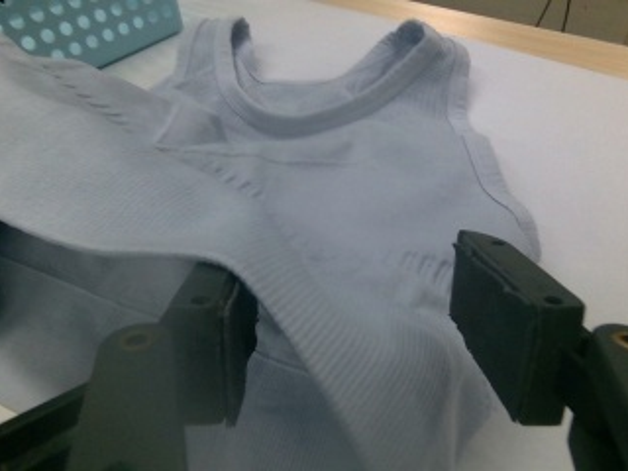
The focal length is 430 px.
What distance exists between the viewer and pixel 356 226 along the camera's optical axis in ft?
0.66

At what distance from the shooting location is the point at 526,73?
0.994 feet

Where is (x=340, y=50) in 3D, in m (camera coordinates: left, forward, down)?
(-0.022, 0.350, -0.153)

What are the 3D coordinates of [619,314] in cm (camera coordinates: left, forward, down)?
(-12.6, 17.4, 3.3)

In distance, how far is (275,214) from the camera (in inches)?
8.72

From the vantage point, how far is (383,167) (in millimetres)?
227

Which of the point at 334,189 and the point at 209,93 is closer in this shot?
the point at 334,189

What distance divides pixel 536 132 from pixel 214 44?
0.765 feet

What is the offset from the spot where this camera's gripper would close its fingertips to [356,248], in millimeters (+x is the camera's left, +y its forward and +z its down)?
(-9, 81, -1)

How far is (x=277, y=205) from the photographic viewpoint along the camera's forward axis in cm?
22.6

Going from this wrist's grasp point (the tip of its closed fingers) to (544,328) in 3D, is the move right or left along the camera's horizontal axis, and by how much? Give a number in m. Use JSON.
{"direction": "right", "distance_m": 0.028}

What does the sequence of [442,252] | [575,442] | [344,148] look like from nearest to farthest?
1. [575,442]
2. [442,252]
3. [344,148]

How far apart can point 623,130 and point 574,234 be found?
100mm

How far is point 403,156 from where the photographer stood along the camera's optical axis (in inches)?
9.14

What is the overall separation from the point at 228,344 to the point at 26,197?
0.211ft

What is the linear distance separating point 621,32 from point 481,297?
4.844ft

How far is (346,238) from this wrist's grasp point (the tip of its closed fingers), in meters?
0.09

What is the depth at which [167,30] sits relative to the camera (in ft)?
1.28

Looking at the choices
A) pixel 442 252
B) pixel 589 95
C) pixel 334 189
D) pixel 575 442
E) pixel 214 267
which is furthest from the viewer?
pixel 589 95

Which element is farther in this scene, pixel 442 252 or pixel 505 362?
pixel 442 252

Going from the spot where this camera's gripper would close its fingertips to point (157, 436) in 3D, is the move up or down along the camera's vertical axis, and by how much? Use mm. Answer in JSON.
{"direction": "down", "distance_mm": 17}

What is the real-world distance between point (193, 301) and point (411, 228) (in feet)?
0.46

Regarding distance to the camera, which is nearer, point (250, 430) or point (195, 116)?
point (250, 430)

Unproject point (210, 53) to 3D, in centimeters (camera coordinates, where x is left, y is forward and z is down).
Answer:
(7.7, 31.7, -13.5)

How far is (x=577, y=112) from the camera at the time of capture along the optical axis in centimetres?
26.8

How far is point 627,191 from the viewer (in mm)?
220

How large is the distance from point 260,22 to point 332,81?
0.15 m
